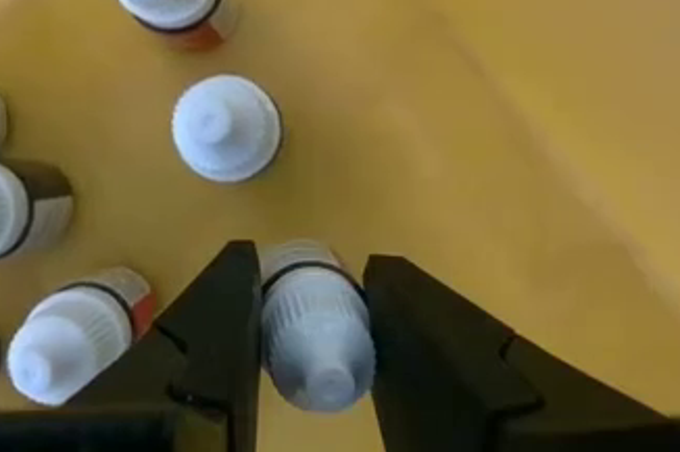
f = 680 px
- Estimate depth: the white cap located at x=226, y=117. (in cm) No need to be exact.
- about 10 cm
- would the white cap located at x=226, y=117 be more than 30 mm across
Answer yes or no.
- no
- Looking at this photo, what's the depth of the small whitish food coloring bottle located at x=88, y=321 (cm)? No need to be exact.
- about 11 cm
